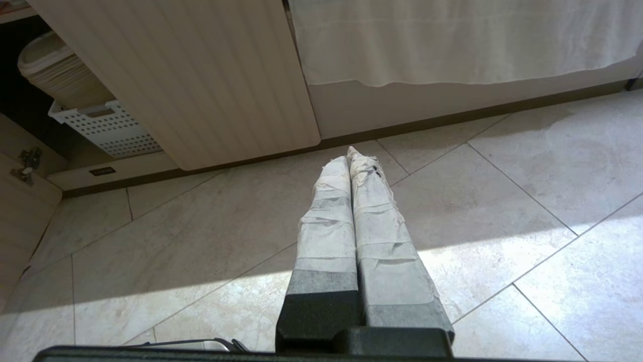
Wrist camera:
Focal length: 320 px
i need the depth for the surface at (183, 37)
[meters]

roughly 0.593 m

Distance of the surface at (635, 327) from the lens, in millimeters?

roughly 557 mm

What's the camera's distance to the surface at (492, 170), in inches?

roughly 30.6 in

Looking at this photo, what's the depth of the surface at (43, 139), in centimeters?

roughly 103.9 cm

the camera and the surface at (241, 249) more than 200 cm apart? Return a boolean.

false

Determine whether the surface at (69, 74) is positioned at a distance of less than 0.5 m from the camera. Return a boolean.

false

